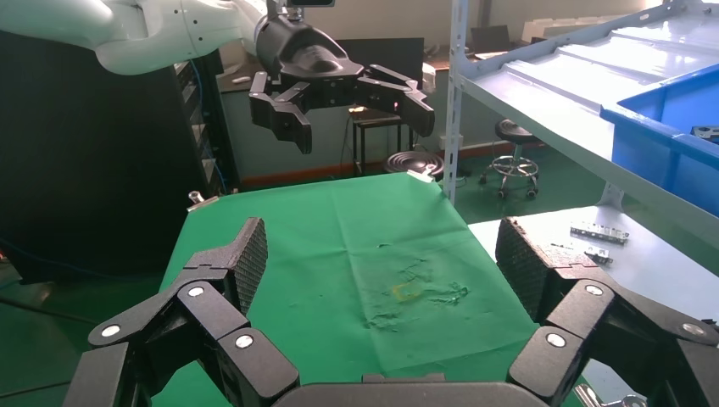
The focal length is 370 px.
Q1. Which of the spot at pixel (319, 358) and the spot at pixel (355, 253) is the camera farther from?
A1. the spot at pixel (355, 253)

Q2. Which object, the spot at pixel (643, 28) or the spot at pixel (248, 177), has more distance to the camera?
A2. the spot at pixel (248, 177)

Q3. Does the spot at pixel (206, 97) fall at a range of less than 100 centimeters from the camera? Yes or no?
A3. no

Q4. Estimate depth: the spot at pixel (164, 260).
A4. 195.7 centimeters

